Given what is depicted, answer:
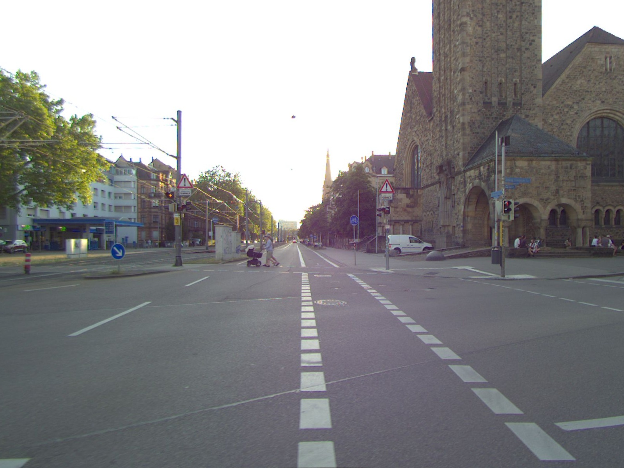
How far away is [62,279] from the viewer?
12.5 m

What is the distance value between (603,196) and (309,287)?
3546cm

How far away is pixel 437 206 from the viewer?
3552 cm

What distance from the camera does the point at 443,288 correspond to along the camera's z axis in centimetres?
1078

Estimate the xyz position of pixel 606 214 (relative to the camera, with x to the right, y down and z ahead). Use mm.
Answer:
(27120, -1711, 34027)

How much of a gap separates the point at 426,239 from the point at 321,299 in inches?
1075

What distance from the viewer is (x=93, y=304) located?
26.8 ft

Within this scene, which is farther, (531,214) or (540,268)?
(531,214)

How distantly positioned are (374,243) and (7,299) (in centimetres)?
3380

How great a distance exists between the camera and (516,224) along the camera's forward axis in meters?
31.9

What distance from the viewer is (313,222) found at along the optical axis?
63.9 m

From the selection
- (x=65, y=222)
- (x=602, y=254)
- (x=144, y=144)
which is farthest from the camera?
(x=65, y=222)

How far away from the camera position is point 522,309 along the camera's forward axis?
7.46 meters

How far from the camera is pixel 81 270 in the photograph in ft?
52.4

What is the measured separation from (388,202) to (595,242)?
20392mm

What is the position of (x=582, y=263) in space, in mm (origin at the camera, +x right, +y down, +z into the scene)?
(13458, 1382, 18471)

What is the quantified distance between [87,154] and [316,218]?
108 ft

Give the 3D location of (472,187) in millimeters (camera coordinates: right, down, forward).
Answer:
(12989, -3646, 30417)

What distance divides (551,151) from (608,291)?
2018 cm

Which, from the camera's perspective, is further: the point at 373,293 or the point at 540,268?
the point at 540,268

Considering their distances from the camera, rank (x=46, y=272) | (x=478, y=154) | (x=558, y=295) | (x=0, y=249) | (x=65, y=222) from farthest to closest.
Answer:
(x=65, y=222) > (x=0, y=249) > (x=478, y=154) > (x=46, y=272) > (x=558, y=295)

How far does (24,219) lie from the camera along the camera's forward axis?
2462 inches

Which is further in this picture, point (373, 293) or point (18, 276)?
point (18, 276)
